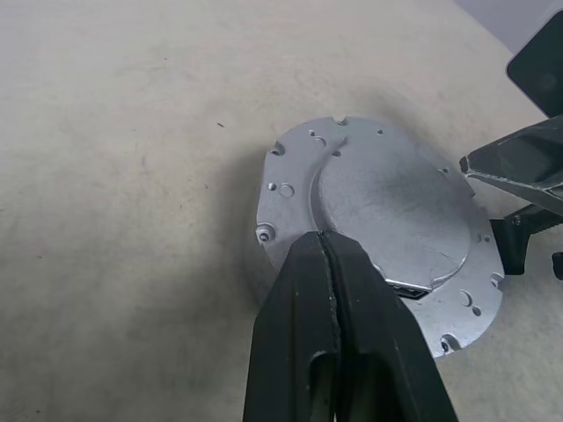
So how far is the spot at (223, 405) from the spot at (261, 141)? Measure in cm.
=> 11.6 cm
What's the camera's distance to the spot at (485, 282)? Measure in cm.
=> 11.8 cm
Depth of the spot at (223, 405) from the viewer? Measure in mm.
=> 102 mm
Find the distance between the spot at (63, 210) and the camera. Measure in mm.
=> 121 mm
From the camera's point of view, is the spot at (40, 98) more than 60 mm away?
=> Yes
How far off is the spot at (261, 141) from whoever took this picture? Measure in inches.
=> 6.8 in
